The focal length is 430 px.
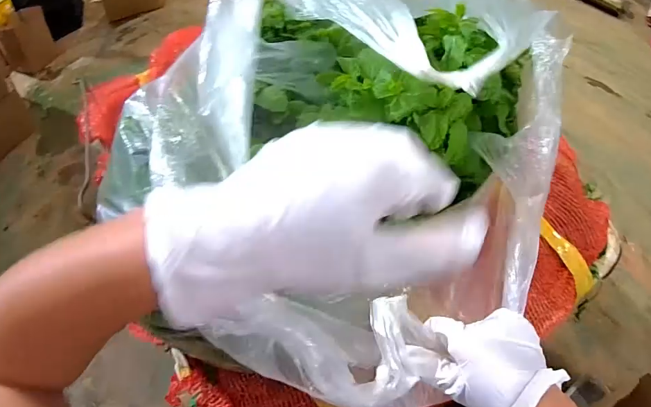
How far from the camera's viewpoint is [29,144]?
4.447 feet

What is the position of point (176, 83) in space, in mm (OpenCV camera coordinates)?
(-140, -112, 369)

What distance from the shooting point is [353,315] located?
13.49 inches

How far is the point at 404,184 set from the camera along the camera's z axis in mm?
186

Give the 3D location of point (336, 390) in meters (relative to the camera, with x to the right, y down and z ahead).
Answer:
(0.006, 0.123, 0.262)

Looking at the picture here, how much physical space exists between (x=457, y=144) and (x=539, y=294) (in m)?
0.215

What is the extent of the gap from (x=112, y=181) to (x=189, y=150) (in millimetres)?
100

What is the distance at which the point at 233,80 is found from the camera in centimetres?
37.1

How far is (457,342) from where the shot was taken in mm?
295

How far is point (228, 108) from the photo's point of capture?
355mm

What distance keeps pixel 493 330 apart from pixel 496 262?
118 mm

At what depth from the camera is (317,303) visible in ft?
1.079

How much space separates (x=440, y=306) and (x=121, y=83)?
87.5 centimetres

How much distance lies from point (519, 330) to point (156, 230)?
0.272 m

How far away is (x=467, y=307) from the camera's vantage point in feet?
1.247

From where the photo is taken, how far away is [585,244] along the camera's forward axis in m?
0.502

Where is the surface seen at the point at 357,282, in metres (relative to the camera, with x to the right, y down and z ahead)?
(0.013, 0.034, 0.179)
